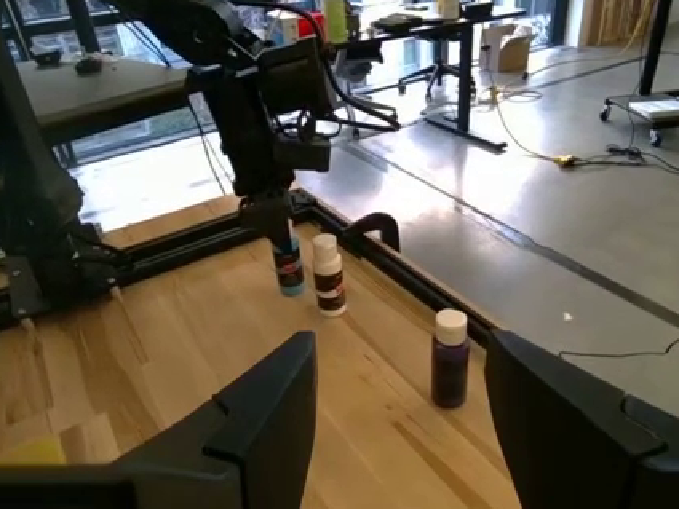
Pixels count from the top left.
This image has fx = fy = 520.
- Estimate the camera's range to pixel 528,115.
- 366 centimeters.
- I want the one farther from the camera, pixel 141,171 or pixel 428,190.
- Pixel 141,171.
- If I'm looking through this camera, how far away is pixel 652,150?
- 301 centimeters.
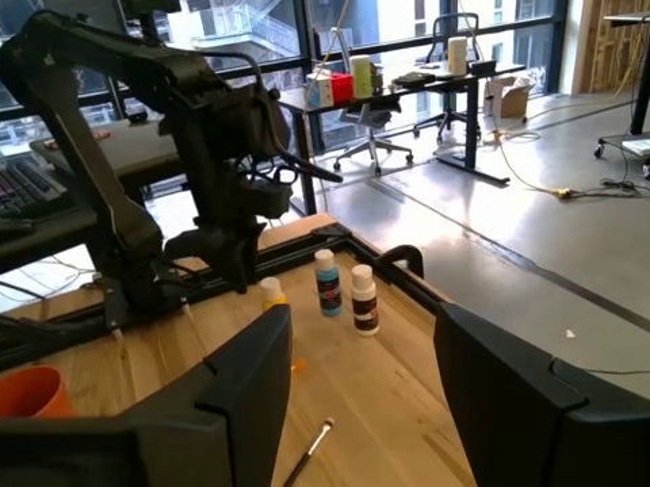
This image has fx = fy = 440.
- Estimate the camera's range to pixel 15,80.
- 54 centimeters.
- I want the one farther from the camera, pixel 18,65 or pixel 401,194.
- Pixel 401,194.
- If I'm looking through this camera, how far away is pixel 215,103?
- 45 centimeters.
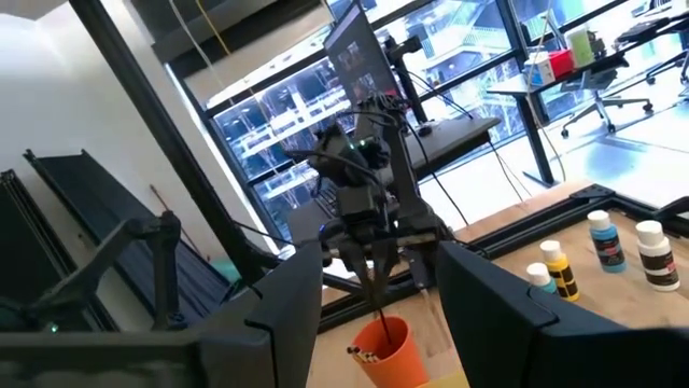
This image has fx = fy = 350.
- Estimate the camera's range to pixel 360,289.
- 76 centimeters.
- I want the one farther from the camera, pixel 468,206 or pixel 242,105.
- Pixel 242,105.
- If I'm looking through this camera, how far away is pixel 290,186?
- 388 centimeters.
